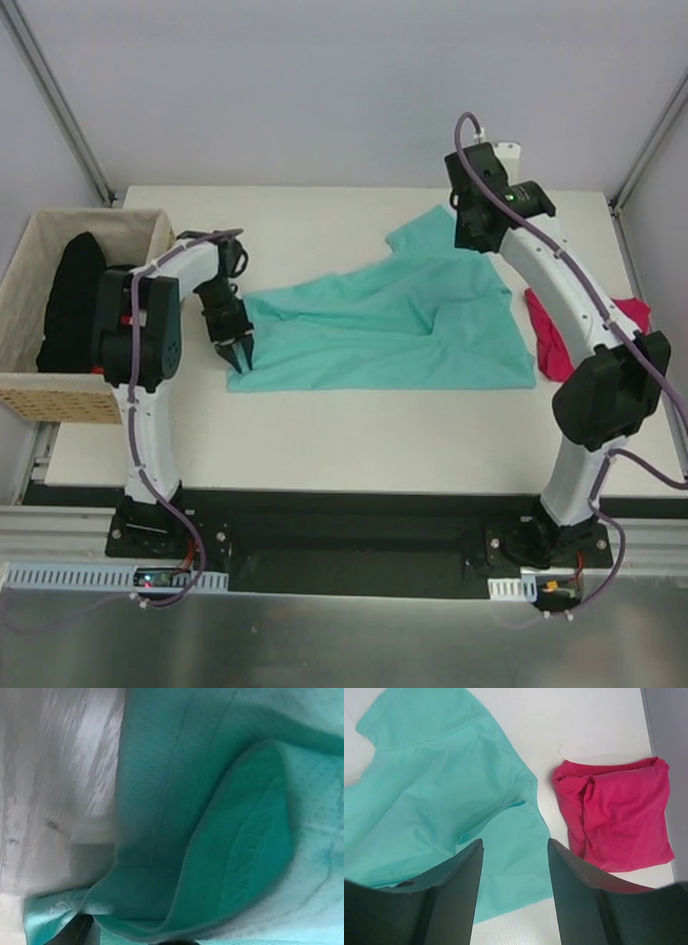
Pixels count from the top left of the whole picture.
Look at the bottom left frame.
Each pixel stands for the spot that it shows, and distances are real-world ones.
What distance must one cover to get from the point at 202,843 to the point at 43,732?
0.163 ft

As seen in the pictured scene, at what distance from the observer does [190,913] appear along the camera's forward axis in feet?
0.387

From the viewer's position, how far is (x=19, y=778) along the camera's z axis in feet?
0.255

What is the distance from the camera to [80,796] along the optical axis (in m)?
0.086

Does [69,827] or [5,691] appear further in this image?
[69,827]

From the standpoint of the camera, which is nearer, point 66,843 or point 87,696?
point 87,696

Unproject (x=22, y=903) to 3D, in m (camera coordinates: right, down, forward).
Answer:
(-0.050, 0.029, 0.135)

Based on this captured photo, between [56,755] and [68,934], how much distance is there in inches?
2.09

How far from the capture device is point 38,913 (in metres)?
0.137

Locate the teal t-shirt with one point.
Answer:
(260, 813)

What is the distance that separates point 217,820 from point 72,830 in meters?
0.034

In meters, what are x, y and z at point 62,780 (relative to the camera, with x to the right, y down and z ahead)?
(-0.021, -0.007, 0.080)

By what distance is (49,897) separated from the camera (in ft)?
0.432

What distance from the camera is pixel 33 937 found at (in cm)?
14.8

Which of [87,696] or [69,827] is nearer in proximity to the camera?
[87,696]

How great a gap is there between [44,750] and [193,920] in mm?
68

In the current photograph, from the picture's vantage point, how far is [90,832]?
0.328 feet

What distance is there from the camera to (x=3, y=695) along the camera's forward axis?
6.1 cm
